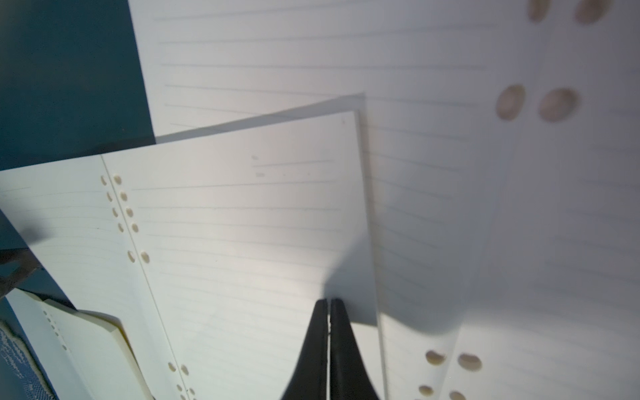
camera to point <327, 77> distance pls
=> 2.9 inches
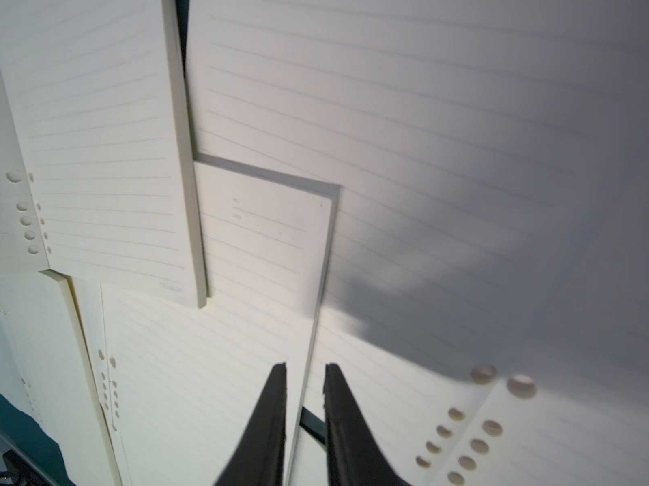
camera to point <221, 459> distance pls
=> 6.8 inches
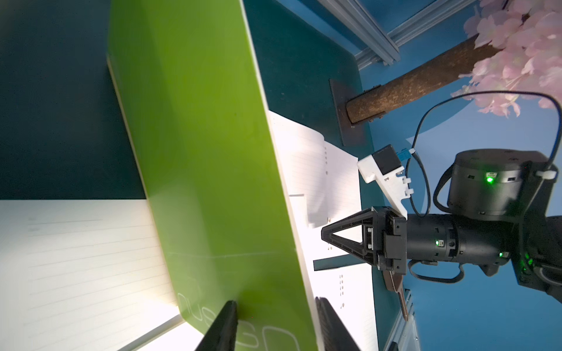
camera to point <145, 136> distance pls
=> 5.6 inches
